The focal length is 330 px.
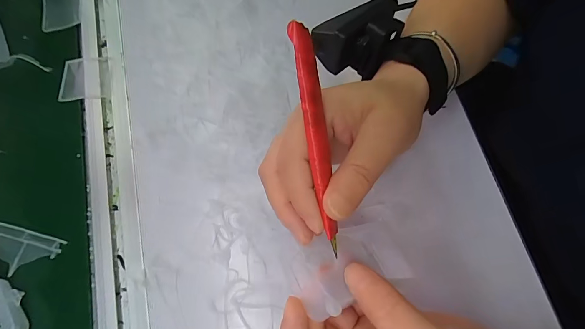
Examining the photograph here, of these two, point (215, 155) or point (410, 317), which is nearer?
point (410, 317)

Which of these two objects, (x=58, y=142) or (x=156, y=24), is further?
(x=58, y=142)

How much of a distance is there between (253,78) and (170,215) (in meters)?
0.143

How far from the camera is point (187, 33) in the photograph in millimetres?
333

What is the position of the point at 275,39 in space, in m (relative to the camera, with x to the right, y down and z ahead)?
(-0.017, -0.123, 0.330)

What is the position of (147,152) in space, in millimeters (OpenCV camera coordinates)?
(-128, -10, 293)

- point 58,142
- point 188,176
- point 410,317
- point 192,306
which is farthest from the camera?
point 58,142

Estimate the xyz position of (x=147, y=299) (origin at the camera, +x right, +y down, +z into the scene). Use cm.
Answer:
(-11.2, 10.4, 25.7)

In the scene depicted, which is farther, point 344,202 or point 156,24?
point 156,24

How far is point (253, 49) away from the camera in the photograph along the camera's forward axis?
32.4 cm

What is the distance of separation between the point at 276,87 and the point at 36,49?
256 mm

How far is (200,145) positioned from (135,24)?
6.35 inches

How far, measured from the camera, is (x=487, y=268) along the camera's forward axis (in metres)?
0.260

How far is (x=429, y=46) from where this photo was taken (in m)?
0.226

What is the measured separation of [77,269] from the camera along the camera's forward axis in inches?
10.82

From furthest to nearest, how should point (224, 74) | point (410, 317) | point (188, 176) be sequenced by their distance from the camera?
1. point (224, 74)
2. point (188, 176)
3. point (410, 317)

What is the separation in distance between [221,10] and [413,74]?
8.50 inches

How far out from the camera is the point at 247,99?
0.982 ft

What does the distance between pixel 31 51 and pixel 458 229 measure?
0.444m

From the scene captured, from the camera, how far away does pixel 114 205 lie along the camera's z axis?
0.953 ft

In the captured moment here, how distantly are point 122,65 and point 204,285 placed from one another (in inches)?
8.88

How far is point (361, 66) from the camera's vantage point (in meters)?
0.241

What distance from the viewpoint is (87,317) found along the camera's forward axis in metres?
0.264
